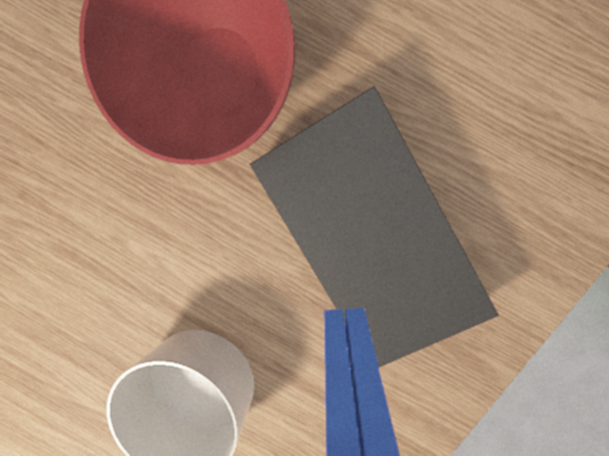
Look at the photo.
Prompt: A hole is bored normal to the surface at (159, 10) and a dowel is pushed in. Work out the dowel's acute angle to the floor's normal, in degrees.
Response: 50 deg

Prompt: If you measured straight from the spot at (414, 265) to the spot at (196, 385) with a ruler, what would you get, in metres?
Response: 0.231 m

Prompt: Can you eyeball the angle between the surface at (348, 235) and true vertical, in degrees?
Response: 90 deg

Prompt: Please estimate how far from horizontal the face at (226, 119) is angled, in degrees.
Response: 40 deg

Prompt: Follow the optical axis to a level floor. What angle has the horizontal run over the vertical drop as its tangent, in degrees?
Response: 16 deg

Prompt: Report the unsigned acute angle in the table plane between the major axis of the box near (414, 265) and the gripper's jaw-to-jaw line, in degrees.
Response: 62 deg

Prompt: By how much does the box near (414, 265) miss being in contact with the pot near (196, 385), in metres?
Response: 0.103 m

